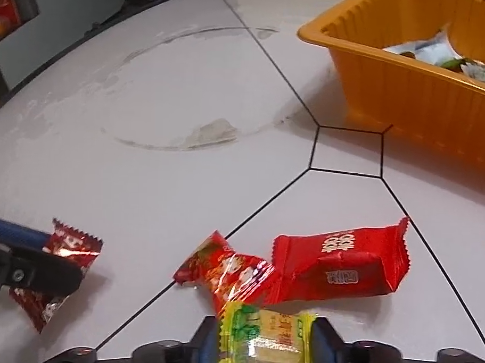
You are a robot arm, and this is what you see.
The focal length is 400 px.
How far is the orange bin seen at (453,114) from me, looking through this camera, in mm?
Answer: 216 millimeters
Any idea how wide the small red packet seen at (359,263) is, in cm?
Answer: 2.9 centimeters
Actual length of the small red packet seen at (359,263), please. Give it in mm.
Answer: 58 millimeters
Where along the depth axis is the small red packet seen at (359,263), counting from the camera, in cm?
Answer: 16.2 centimeters
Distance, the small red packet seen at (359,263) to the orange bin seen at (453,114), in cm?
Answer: 12.5 centimeters
